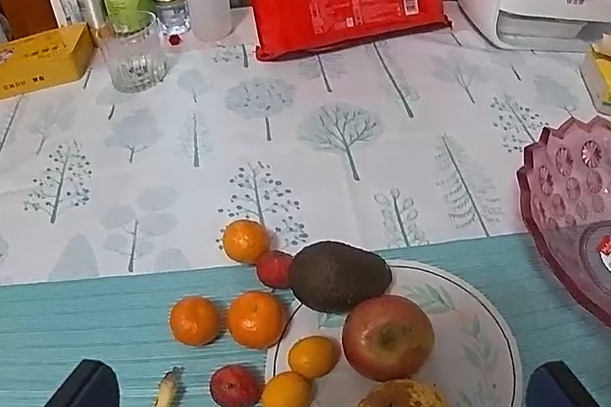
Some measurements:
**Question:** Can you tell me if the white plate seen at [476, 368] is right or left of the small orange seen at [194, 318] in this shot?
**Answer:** right

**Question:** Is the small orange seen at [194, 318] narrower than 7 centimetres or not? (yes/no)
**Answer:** yes

